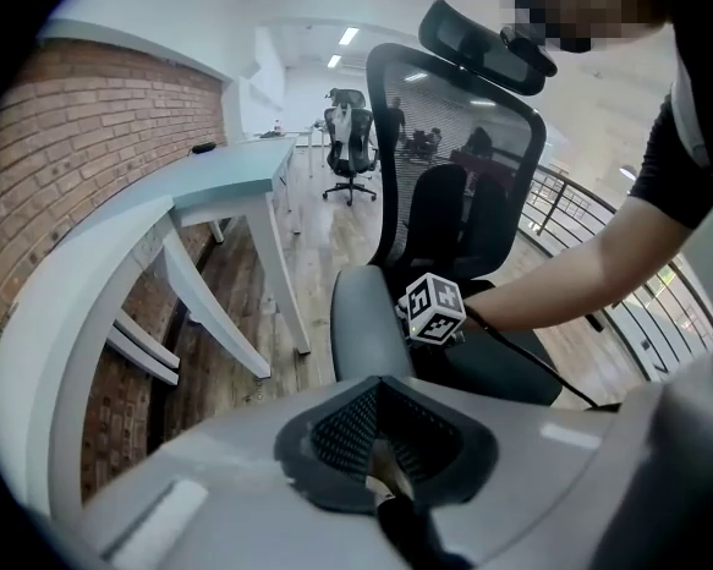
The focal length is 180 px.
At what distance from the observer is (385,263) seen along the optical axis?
45.9 centimetres

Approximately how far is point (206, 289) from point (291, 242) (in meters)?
1.174

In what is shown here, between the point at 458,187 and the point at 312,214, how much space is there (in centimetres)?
176.5

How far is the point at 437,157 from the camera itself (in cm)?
33.2

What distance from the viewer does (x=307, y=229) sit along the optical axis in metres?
1.674

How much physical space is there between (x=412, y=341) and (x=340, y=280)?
0.159m

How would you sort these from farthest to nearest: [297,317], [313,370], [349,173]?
1. [349,173]
2. [313,370]
3. [297,317]

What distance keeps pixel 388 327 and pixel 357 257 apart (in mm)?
1224

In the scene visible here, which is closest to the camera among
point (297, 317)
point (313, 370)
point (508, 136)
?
point (508, 136)

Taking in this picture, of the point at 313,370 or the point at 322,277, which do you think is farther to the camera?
the point at 322,277

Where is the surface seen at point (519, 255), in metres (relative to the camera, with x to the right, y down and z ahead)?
(1.804, -0.344, 1.605)

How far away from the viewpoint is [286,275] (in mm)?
515

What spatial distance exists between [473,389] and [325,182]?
3118 mm

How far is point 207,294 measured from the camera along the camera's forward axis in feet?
1.323

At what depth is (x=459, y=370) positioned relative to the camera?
0.358m

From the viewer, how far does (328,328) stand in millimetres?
967

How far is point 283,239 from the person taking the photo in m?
1.538

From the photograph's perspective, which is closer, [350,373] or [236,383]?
[350,373]

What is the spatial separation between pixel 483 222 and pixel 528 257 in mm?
1994

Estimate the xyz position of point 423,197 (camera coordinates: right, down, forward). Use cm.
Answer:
(14.8, -19.8, 37.5)

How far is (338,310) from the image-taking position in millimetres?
236

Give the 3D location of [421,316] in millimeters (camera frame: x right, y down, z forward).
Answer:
(92, 45, 250)
